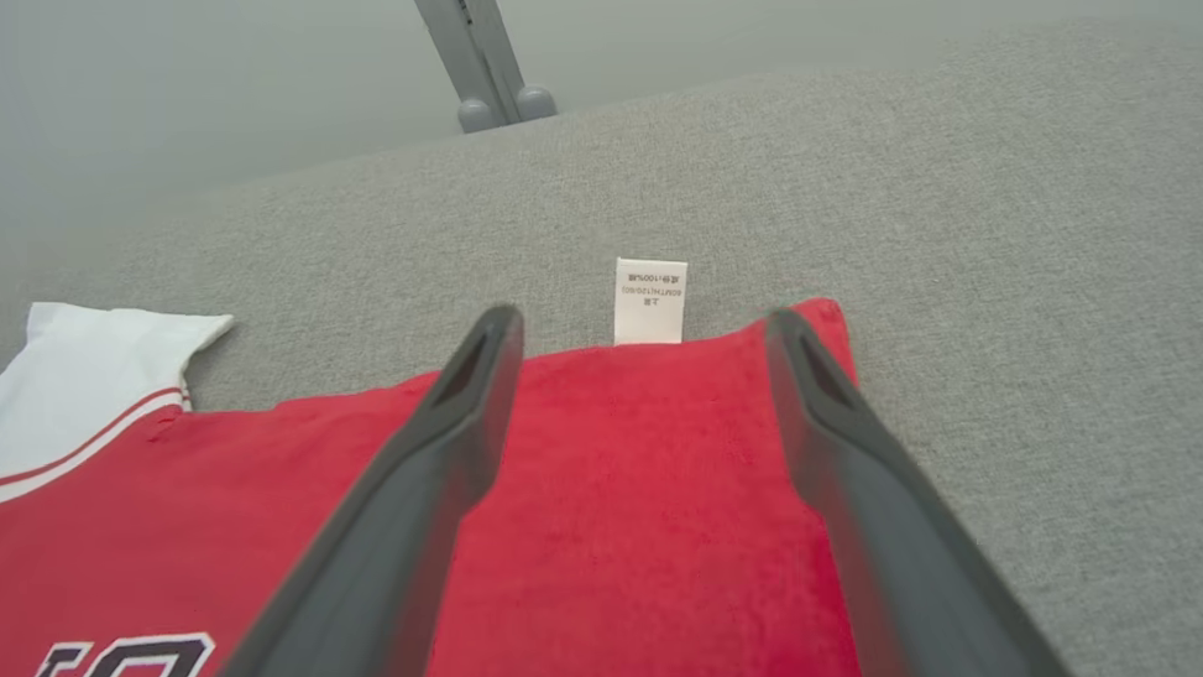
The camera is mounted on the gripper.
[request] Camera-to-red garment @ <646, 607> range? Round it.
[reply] About 0.17 m.
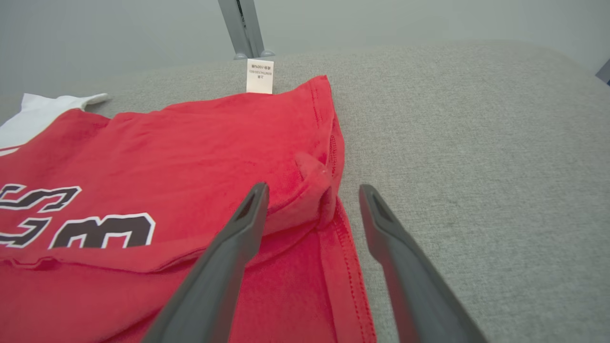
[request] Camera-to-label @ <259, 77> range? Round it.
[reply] About 0.23 m.
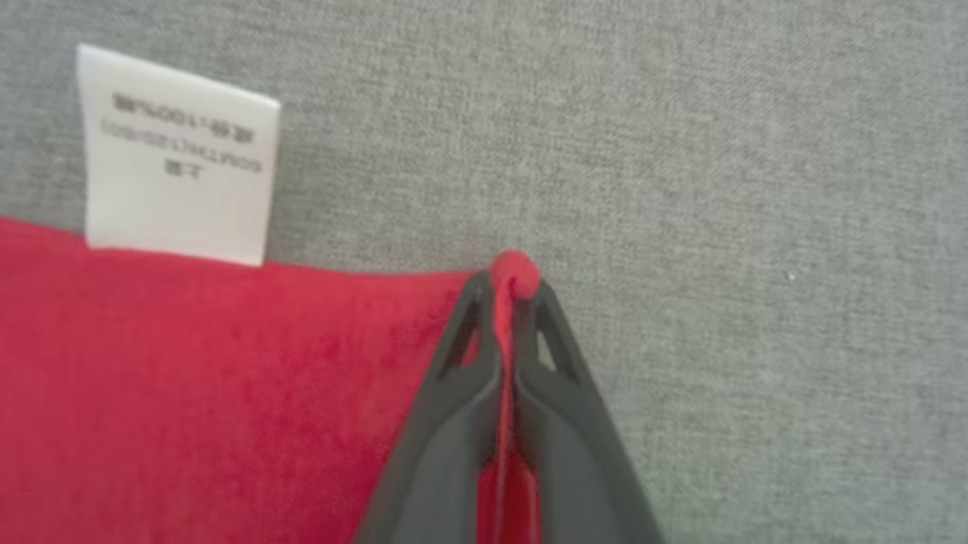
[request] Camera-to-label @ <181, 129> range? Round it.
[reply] About 0.08 m.
